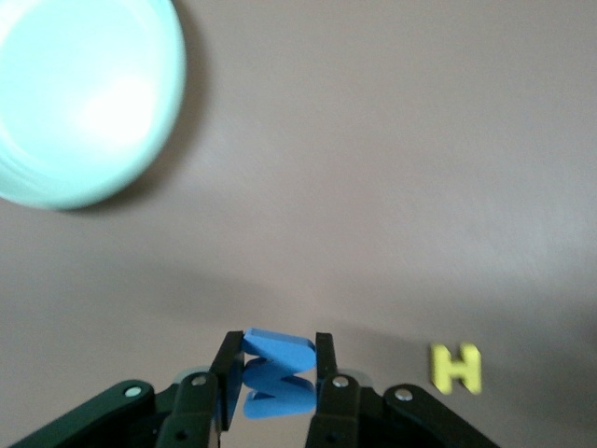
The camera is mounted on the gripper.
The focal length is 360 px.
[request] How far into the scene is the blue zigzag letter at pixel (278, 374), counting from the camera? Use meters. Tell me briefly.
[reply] Around 0.154m.
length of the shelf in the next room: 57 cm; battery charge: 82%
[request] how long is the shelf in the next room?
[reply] 57 cm
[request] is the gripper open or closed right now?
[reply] it's closed around a blue piece, with the jaws held apart by it.
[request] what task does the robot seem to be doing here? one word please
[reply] grasping
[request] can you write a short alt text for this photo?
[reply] a black gripper holds a blue zigzag-shaped piece near a yellow letter h and a pale turquoise round object on a grey surface.
